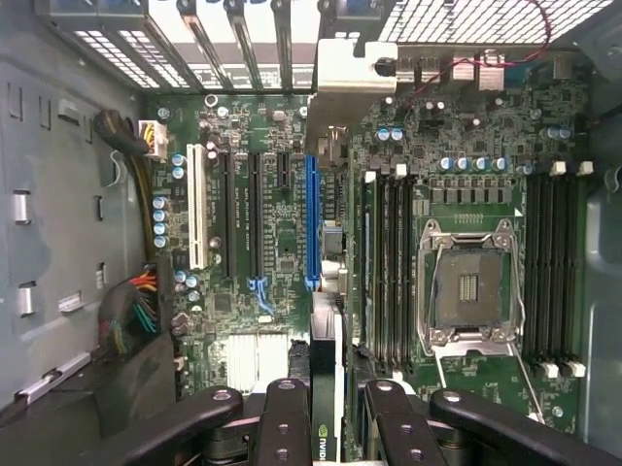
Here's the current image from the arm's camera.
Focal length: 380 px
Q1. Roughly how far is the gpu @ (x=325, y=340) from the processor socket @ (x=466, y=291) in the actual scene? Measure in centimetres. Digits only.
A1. 19.1

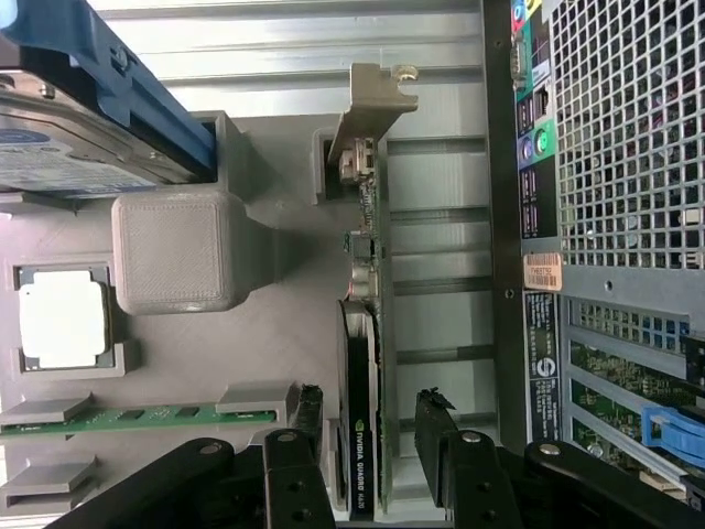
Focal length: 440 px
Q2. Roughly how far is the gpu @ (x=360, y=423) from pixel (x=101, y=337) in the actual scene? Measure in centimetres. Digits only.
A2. 14.4

